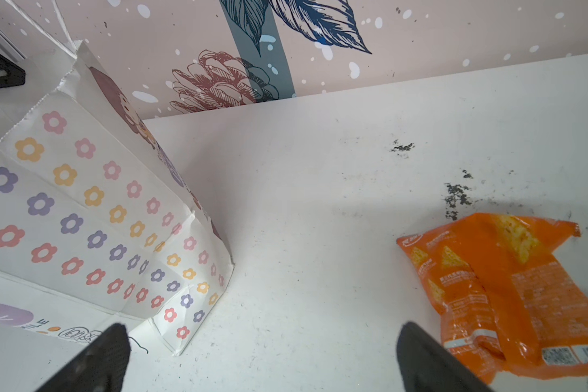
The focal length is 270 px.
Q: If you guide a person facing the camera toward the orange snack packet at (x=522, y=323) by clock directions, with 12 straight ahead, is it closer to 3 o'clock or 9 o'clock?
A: 9 o'clock
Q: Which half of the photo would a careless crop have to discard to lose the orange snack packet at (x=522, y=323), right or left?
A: right
